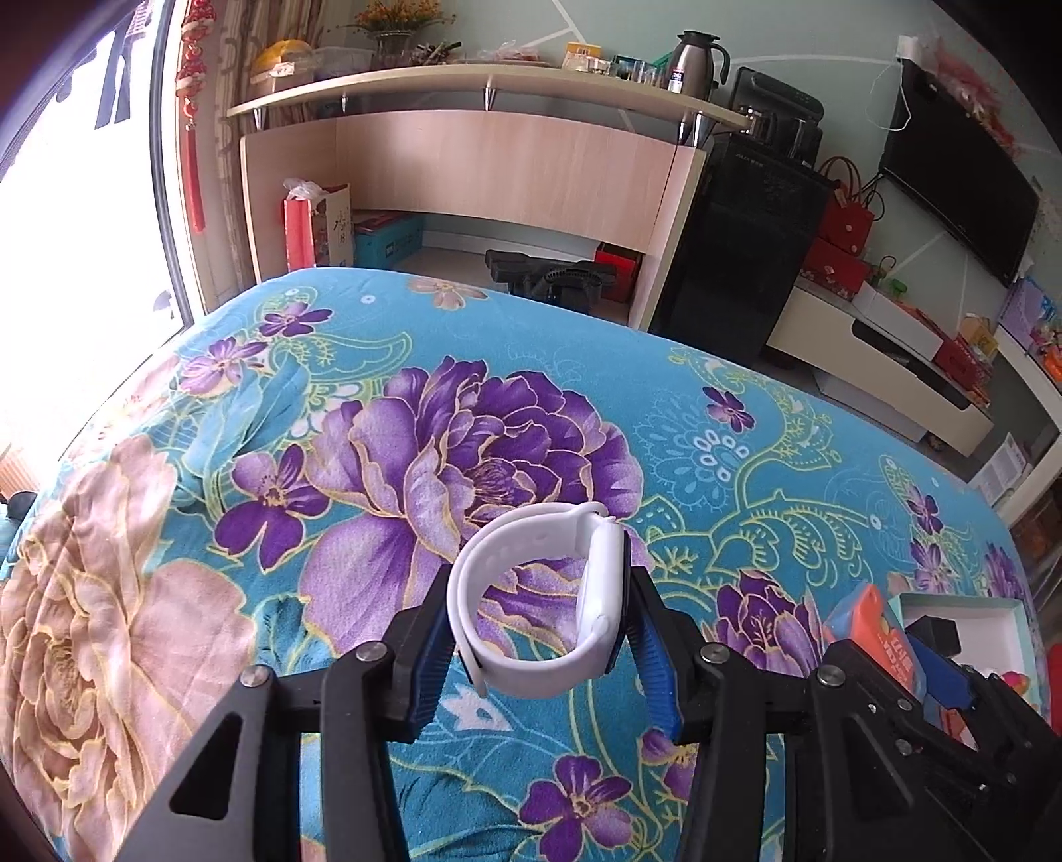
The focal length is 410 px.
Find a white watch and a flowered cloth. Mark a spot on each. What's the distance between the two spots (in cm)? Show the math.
White watch: at (539, 531), depth ≈ 12.1 cm
Flowered cloth: at (282, 480), depth ≈ 19.0 cm
Offset in the image plane ≈ 14.0 cm
Depth offset = 19.0 − 12.1 = 6.9 cm
Total distance = √(offset in the image plane² + depth offset²) = √(14.0² + 6.9²) = 15.6 cm
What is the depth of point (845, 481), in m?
0.264
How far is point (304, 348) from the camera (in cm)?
26.8
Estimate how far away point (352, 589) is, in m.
0.165
